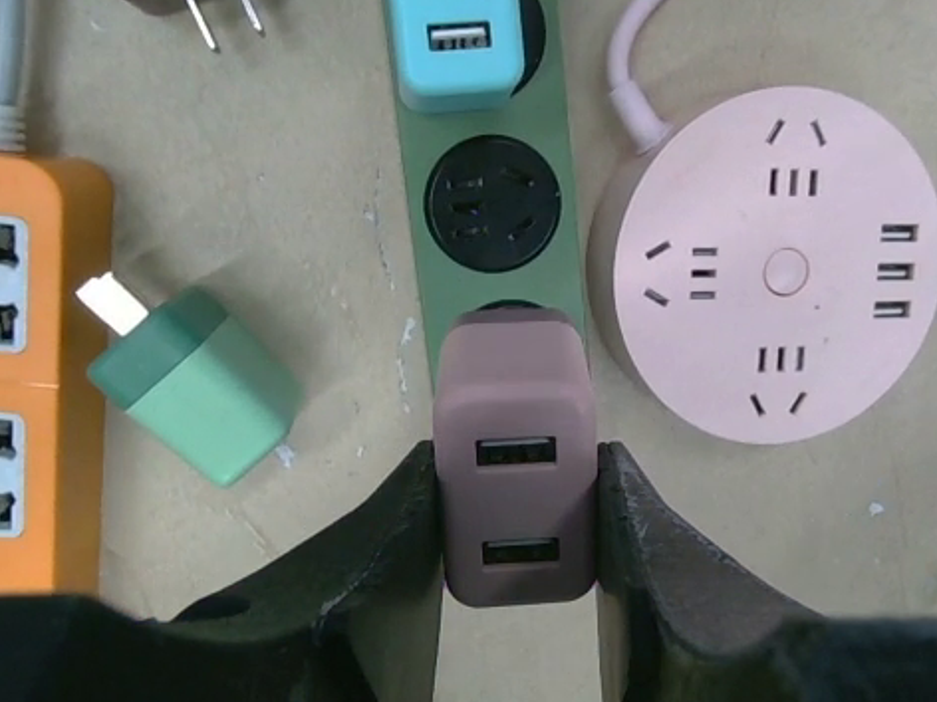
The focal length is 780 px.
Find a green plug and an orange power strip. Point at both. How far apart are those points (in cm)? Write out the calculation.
Green plug: at (187, 371), depth ≈ 18.9 cm
Orange power strip: at (14, 225), depth ≈ 18.4 cm
Offset in the image plane ≈ 5.3 cm
Depth offset = 18.9 - 18.4 = 0.5 cm
Total distance = √(offset in the image plane² + depth offset²) = √(5.3² + 0.5²) = 5.3 cm
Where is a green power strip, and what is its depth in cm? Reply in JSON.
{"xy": [535, 116], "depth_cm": 20.7}
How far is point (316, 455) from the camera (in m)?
0.24
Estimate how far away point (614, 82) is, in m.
0.22
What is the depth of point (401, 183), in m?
0.23
